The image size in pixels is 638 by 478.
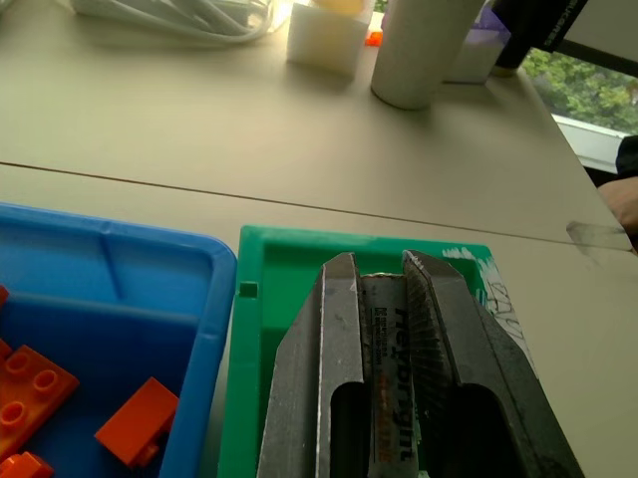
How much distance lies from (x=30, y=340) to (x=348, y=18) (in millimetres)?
364

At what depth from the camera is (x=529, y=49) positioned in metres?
0.536

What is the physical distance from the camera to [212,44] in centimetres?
39.7

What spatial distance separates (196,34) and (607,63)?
65.6 cm

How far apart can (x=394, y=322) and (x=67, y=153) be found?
0.894ft

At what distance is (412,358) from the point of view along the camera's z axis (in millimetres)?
79

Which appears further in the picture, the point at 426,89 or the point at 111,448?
the point at 426,89

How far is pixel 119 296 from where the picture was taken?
0.195 meters

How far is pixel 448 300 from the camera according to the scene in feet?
0.232

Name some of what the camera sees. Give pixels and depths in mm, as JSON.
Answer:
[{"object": "batteries", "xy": [388, 379], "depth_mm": 79}, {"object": "green bin", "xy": [288, 268], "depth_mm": 174}]

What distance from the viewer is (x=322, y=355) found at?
0.204 ft

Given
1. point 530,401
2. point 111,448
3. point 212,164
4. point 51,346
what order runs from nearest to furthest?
1. point 530,401
2. point 111,448
3. point 51,346
4. point 212,164

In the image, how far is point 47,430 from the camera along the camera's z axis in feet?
0.538

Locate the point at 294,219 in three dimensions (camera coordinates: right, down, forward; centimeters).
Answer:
(-1.4, -1.4, 28.0)

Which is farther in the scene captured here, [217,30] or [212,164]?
[217,30]

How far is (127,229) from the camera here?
0.535ft

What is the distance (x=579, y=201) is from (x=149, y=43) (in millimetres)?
443

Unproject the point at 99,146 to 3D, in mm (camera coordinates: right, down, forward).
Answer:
(-153, -65, 278)
